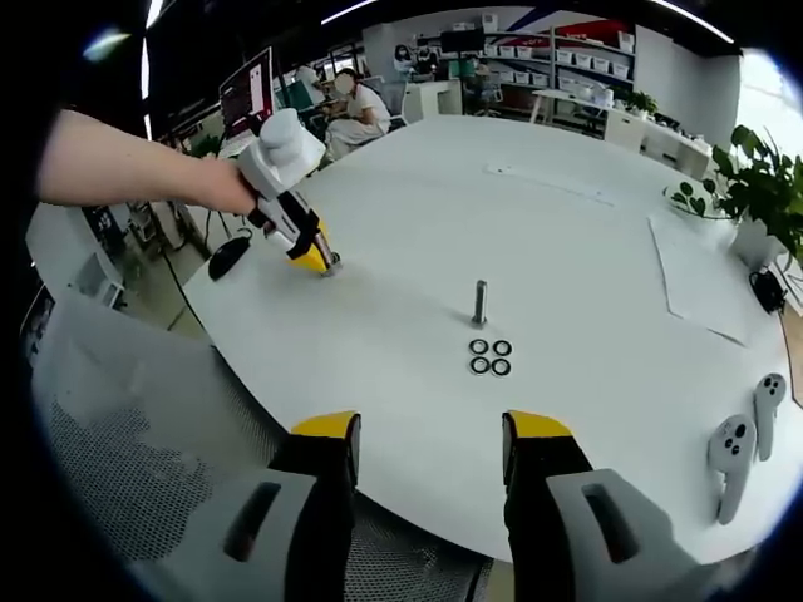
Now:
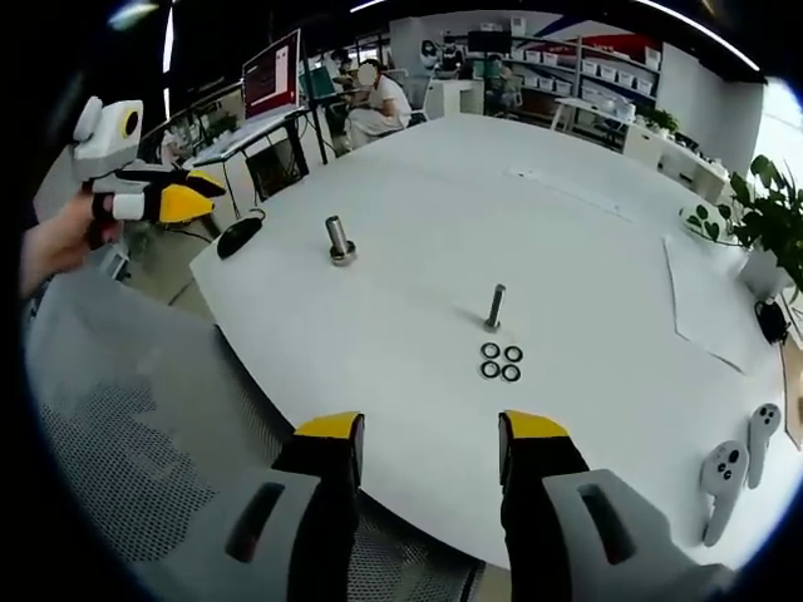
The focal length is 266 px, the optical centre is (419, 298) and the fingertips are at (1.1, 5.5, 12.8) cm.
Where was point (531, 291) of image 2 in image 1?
[516, 286]
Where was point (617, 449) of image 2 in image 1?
[615, 435]
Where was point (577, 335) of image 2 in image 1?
[566, 324]
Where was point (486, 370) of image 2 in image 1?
[475, 365]
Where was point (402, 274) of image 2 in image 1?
[387, 279]
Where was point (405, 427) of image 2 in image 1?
[400, 427]
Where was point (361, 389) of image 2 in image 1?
[355, 393]
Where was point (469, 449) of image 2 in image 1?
[463, 443]
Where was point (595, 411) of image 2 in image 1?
[590, 399]
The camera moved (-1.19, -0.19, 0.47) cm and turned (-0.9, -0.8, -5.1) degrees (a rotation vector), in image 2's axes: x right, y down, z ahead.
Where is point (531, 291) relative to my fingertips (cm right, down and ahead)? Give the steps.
Match in image 1: (516, 286)
Lens distortion: too large to triangulate
Depth by eye ~ 29.8 cm
Right of the camera ~ 13.4 cm
Down from the camera ~ -0.8 cm
From the fingertips = (right, down, depth) - fingertips = (13.4, -0.8, 29.8) - (1.1, 5.5, 12.8) = (12.3, -6.3, 17.0) cm
Would closing now pinch that exact spot? no
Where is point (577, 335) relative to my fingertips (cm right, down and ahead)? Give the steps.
Match in image 1: (566, 324)
Lens distortion: too large to triangulate
Depth by eye ~ 25.3 cm
Right of the camera ~ 17.4 cm
Down from the camera ~ 4.1 cm
From the fingertips = (right, down, depth) - fingertips = (17.4, 4.1, 25.3) - (1.1, 5.5, 12.8) = (16.3, -1.4, 12.5) cm
Would closing now pinch that exact spot? no
